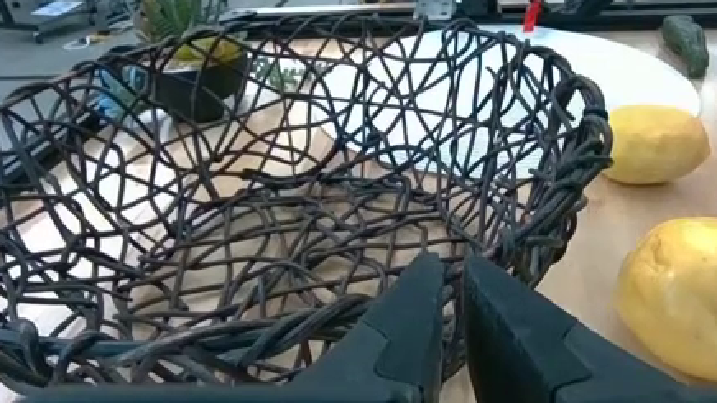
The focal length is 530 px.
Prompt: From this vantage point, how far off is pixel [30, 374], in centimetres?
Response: It's roughly 14.0 centimetres from the lens.

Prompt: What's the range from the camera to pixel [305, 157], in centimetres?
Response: 39.6 centimetres, roughly.

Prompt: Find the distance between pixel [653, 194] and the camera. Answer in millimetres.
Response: About 324 millimetres from the camera.

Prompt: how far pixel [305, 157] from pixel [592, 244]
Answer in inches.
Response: Roughly 8.2 inches.

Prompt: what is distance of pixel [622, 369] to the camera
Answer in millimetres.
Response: 59 millimetres, roughly.

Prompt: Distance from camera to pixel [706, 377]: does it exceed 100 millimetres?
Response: Yes

